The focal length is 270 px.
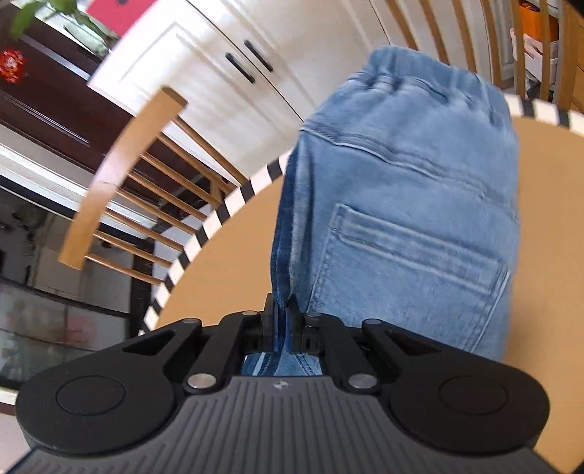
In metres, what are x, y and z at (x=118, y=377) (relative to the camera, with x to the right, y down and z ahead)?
(-0.043, 0.032, 0.052)

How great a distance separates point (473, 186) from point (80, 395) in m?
0.235

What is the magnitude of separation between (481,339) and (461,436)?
0.129 metres

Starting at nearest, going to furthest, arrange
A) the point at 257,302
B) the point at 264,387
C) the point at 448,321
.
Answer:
the point at 264,387 < the point at 448,321 < the point at 257,302

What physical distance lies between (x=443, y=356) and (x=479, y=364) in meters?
0.011

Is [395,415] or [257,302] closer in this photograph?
[395,415]

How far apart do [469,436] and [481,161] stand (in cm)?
20.5

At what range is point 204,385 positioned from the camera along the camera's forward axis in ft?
0.181

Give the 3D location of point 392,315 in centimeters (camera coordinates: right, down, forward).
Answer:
(6.5, 4.3, 16.4)

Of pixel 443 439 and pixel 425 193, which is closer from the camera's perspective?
pixel 443 439

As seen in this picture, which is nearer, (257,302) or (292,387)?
(292,387)

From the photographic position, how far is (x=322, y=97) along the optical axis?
33.55 inches

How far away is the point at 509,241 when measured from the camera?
0.140m

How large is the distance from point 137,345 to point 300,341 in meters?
0.058

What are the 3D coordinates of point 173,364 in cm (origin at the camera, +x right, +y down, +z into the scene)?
(-3.3, 3.2, 6.6)

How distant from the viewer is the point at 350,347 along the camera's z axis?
2.97 inches

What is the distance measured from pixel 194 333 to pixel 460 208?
0.586ft

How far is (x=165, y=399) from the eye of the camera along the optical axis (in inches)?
1.90

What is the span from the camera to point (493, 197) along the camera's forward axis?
15.2cm

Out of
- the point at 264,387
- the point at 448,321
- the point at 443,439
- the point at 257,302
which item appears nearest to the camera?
the point at 443,439

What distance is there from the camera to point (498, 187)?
0.502ft

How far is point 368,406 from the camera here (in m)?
0.050

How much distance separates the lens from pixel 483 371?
53 millimetres
